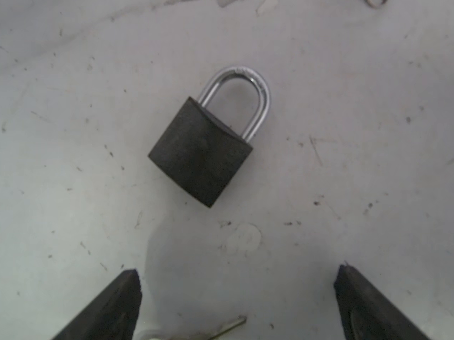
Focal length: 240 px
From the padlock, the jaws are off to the right as seen in the photo.
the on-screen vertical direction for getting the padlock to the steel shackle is up
